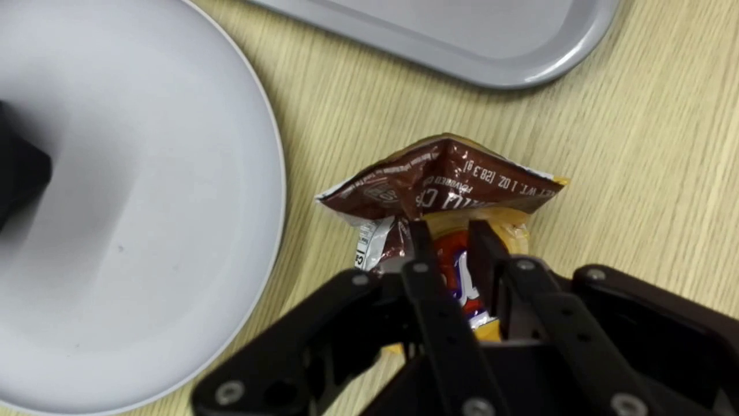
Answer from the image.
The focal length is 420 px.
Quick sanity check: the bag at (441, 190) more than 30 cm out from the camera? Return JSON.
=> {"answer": false}
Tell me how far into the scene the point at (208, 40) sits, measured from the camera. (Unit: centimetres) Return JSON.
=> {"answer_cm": 24.7}
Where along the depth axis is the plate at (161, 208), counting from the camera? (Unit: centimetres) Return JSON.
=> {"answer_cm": 25.7}
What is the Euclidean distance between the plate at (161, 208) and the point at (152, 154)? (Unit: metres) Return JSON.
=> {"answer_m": 0.033}
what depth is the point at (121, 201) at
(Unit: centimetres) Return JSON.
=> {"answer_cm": 25.9}
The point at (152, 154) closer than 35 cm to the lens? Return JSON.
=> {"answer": true}
